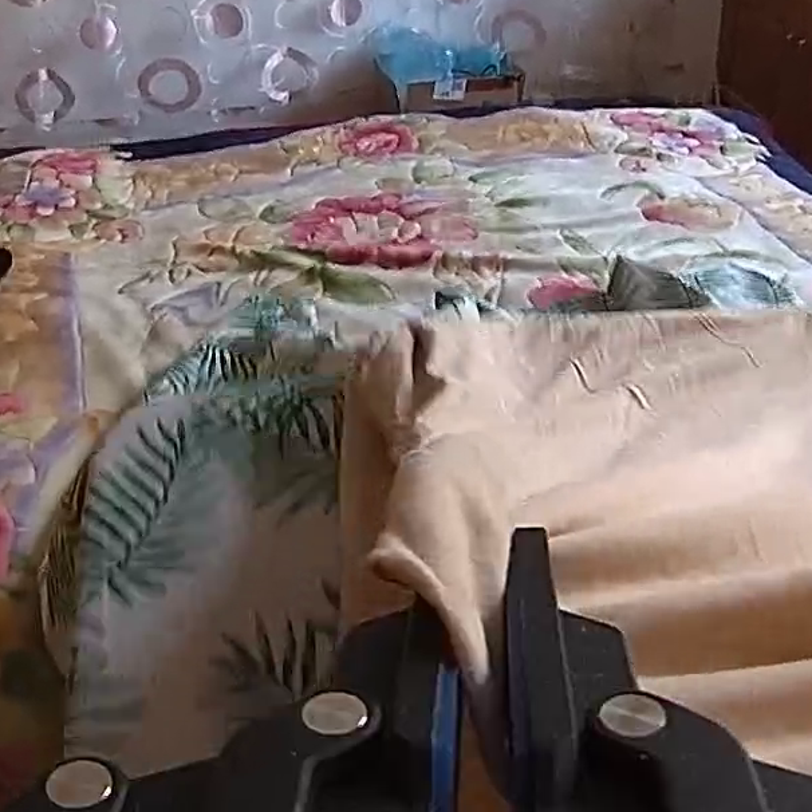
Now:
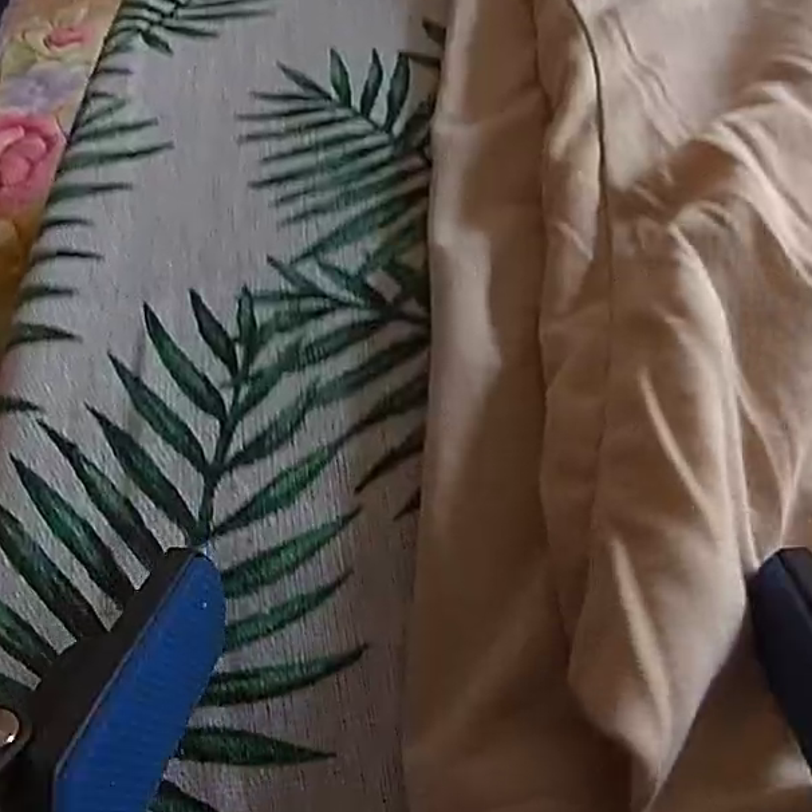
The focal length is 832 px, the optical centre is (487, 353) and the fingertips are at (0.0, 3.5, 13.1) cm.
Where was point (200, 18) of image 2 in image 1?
[149, 567]
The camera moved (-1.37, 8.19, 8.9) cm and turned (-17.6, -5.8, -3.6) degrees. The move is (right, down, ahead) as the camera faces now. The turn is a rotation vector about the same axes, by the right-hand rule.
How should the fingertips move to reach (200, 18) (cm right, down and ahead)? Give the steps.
Same point in image 1: (149, 567)
Lens distortion: too large to triangulate
Estimated depth ≈ 22.7 cm
Right of the camera ≈ -8.7 cm
Down from the camera ≈ -10.2 cm
From the fingertips = (right, down, depth) - fingertips = (-8.7, -10.2, 22.7) - (0.0, 3.5, 13.1) = (-8.7, -13.7, 9.6) cm
If I closed now, would that point be between the fingertips? no
